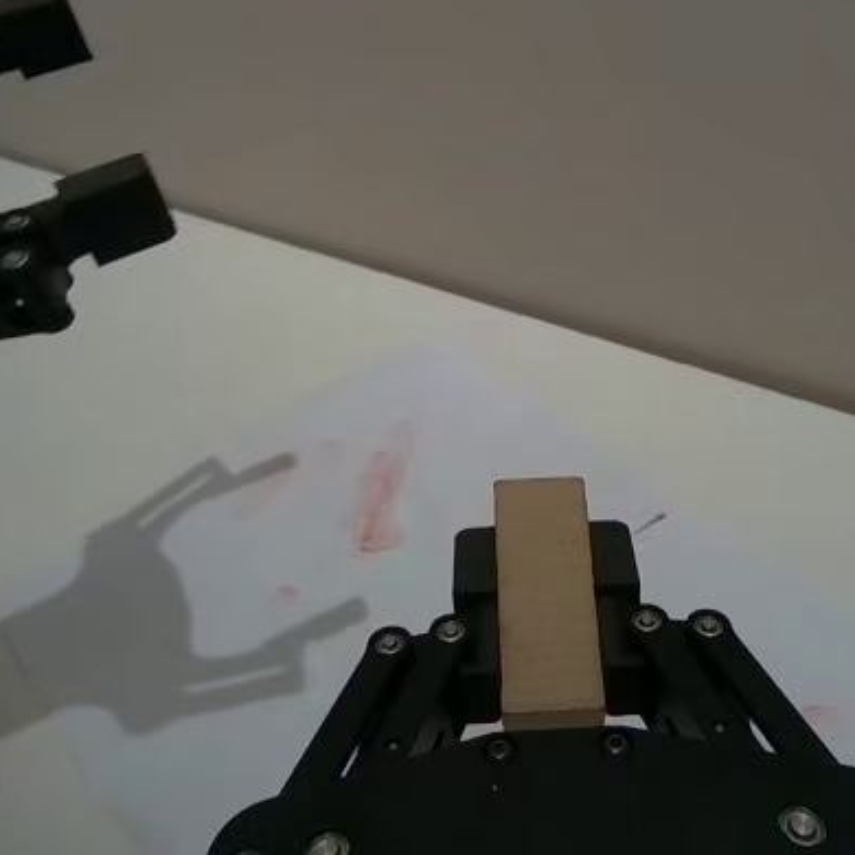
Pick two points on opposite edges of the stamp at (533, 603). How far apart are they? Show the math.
Physical size ≈ 1.7 cm
Edges: (499, 605), (597, 601)
Size in pixels = √((597 - 499)² + (605 - 601)²) = 98 px
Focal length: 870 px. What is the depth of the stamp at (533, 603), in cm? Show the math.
Depth = focal length · physical size / size in pixels = 870 · 1.7 / 98 = 15.1 cm
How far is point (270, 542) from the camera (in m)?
0.34
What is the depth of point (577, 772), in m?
0.10
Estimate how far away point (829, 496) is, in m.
0.34
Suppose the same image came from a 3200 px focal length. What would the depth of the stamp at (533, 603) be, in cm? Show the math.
Depth = focal length · physical size / size in pixels = 3200 · 1.7 / 98 = 55.5 cm
